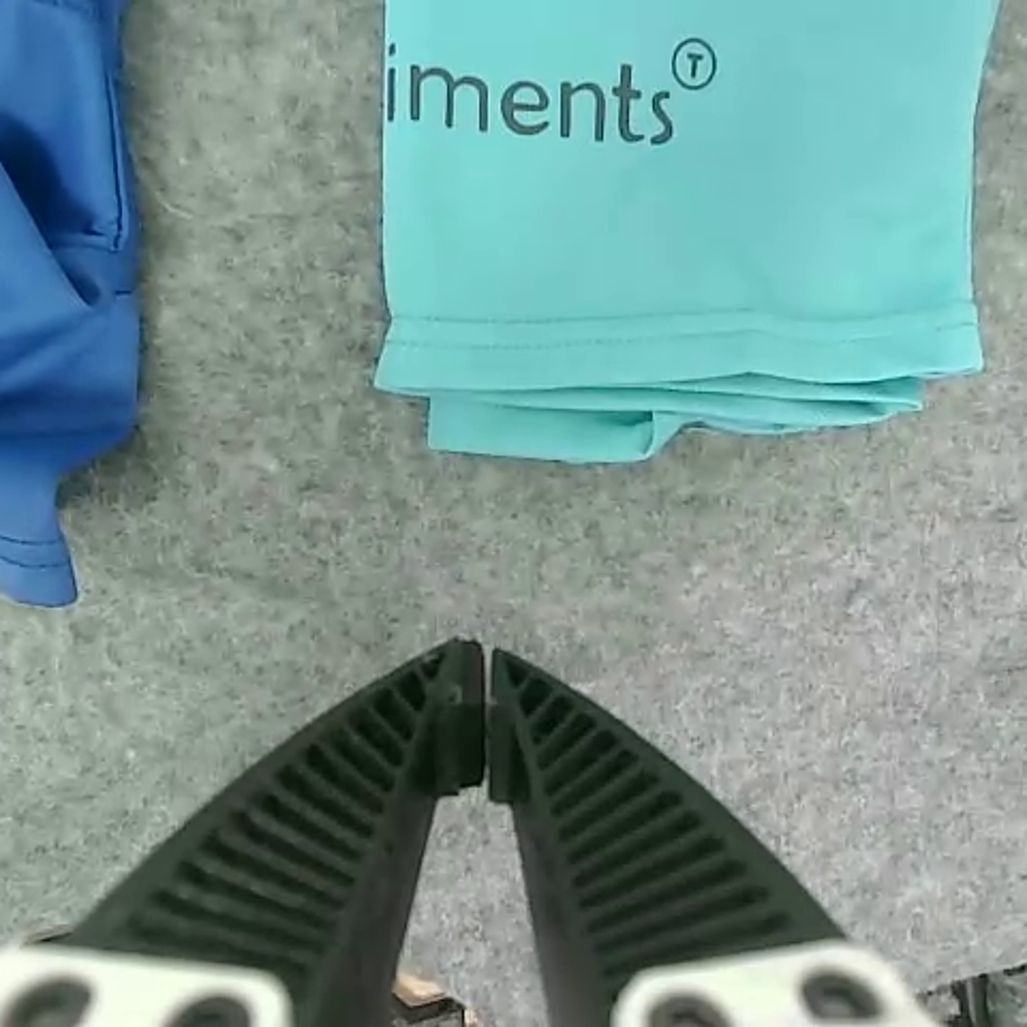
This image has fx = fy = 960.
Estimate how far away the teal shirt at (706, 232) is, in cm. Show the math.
True size: about 14.8 cm
Edges: (381, 232), (972, 232)
Size in the image = 972 - 381 = 591 px
Distance from the camera = focal length * true size / size in the image = 960 * 14.8 / 591 = 24.0 cm
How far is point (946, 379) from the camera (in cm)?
27.7
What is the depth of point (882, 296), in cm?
24.3
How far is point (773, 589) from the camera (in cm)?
28.0
